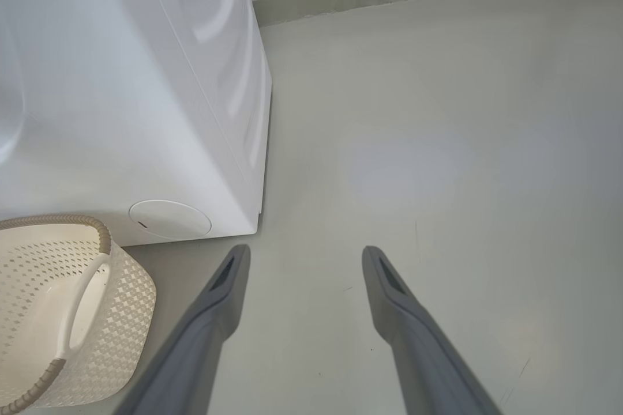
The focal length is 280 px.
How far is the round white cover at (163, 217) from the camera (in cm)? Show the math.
Physical size ≈ 10.6 cm
Opposite edges: (132, 206), (208, 233)
Size in pixels = √((208 − 132)² + (233 − 206)²) = 81 px
Distance = focal length × physical size / size in pixels = 280 × 10.6 / 81 = 36.6 cm
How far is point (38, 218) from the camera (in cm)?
37.4
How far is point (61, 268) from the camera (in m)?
0.46
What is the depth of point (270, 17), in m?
0.81
